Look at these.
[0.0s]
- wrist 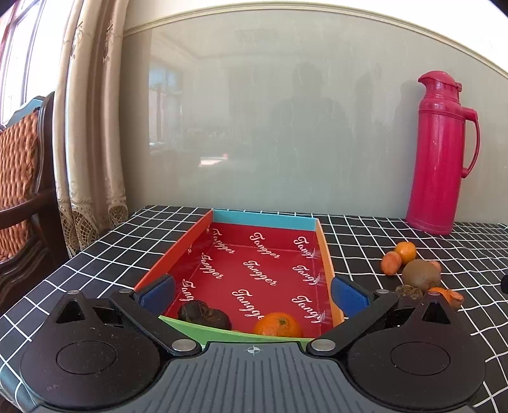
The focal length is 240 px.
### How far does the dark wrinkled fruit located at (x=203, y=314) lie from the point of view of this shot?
7.6 inches.

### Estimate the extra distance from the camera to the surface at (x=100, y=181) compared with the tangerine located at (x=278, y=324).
14.9 inches.

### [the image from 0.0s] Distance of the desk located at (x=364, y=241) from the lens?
16.2 inches.

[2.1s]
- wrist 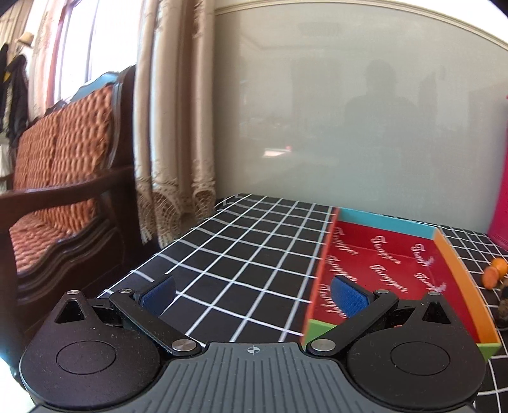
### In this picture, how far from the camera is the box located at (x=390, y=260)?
11.9 inches.

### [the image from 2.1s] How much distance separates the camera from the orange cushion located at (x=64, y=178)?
26.3 inches.

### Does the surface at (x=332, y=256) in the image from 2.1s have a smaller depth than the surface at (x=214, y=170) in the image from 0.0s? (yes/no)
Yes.

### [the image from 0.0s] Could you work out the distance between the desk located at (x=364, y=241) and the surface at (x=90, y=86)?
29.7 inches.

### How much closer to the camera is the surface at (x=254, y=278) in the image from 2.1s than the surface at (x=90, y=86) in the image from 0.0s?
6.6 inches.

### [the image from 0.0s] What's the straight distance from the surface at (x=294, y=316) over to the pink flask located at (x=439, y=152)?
18.7 inches.

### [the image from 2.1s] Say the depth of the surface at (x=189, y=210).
24.7 inches.

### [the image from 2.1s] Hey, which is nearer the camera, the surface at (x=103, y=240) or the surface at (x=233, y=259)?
The surface at (x=233, y=259).

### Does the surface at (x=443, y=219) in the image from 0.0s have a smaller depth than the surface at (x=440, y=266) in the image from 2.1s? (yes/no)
No.

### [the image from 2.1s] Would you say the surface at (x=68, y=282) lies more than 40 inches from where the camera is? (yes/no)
No.

